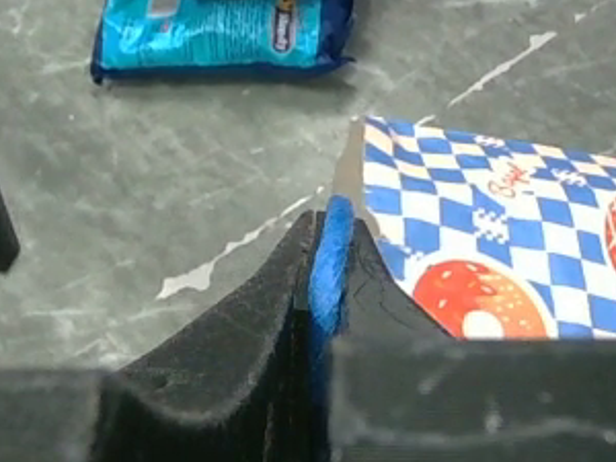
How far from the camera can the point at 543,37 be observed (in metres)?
0.55

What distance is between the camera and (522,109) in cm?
53.3

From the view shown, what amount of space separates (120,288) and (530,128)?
283mm

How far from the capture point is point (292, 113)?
54.8cm

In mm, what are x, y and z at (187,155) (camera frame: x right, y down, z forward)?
(-79, -52, 543)

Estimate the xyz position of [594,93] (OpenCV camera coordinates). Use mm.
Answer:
(196, -94, 533)

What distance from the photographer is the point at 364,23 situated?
1.877ft

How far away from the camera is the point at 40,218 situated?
1.750 feet

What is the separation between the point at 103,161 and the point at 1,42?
0.14 m

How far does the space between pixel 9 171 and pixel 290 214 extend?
0.631 ft

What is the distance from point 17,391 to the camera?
0.04 metres

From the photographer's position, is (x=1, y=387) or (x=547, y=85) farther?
(x=547, y=85)

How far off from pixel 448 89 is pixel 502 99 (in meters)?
0.04

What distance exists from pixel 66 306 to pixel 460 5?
0.34 meters

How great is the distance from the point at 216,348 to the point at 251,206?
440 millimetres

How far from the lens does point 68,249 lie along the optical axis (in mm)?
524

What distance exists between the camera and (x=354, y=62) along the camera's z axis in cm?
53.2

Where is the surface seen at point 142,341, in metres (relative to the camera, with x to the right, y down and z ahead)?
(-0.097, 0.064, 0.495)

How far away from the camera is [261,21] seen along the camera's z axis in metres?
0.52
